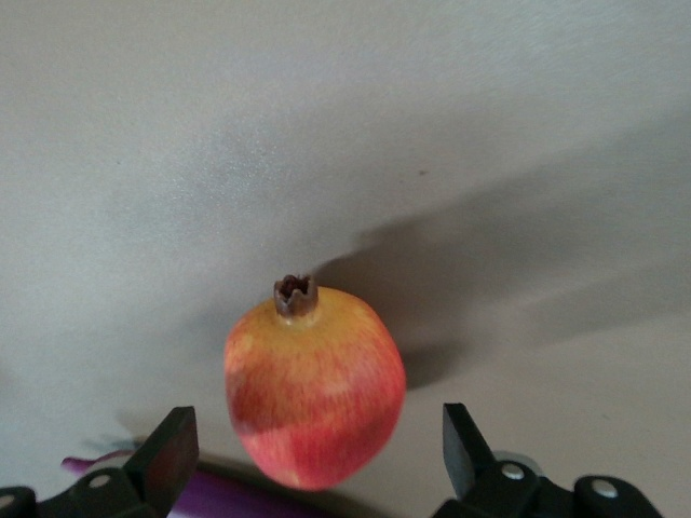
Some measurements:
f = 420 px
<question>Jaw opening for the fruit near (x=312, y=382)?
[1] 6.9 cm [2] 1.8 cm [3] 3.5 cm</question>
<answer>1</answer>
